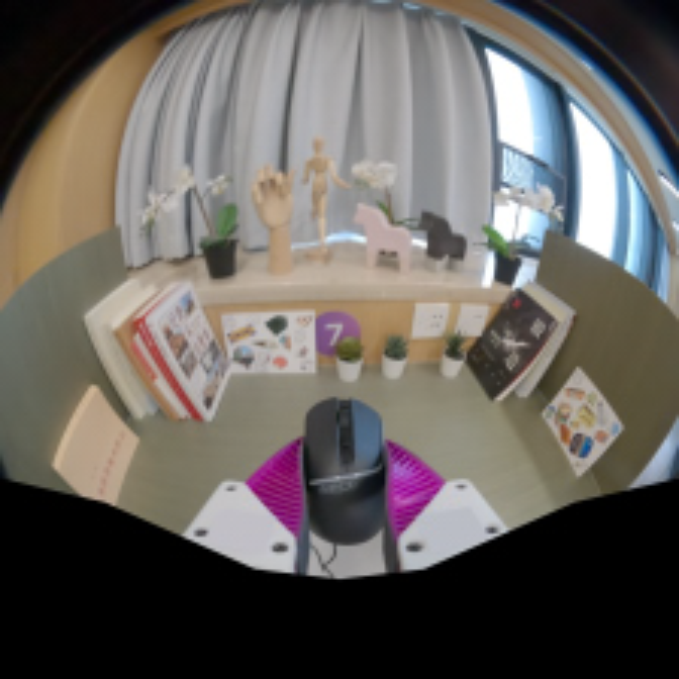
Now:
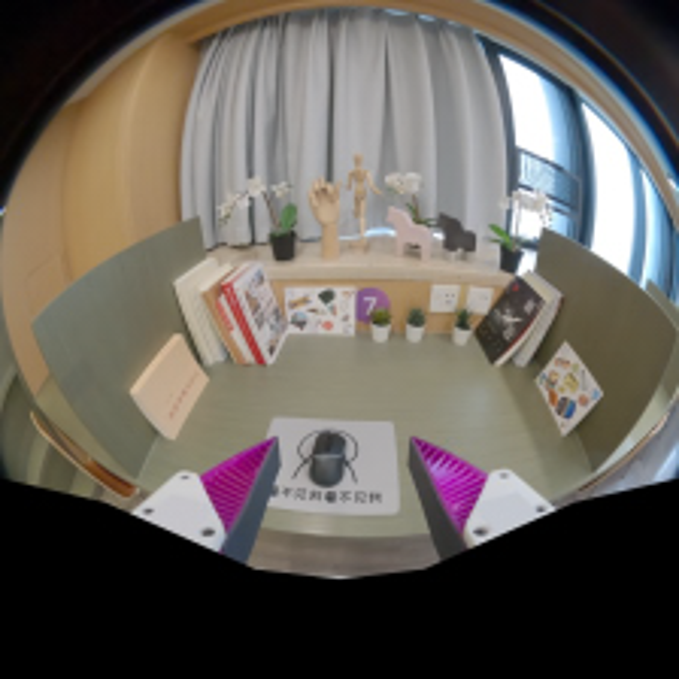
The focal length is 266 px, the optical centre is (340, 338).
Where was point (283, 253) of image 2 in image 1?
[221, 268]
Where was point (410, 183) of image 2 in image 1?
[384, 174]
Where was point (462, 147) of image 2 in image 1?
[443, 137]
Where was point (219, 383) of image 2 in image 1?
[151, 445]
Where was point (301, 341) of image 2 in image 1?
[248, 383]
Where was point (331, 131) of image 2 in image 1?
[288, 119]
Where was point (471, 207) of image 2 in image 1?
[452, 207]
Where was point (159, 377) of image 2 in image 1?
[78, 446]
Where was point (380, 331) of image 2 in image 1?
[349, 368]
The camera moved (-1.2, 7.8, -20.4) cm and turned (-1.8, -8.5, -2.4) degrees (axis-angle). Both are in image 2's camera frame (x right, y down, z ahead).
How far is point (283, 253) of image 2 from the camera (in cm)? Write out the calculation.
Match in image 1: (221, 268)
Lens distortion: too large to triangulate
Depth ≈ 84.3 cm
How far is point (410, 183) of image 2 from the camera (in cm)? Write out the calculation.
Match in image 1: (384, 174)
Lens distortion: too large to triangulate
Depth ≈ 78.2 cm
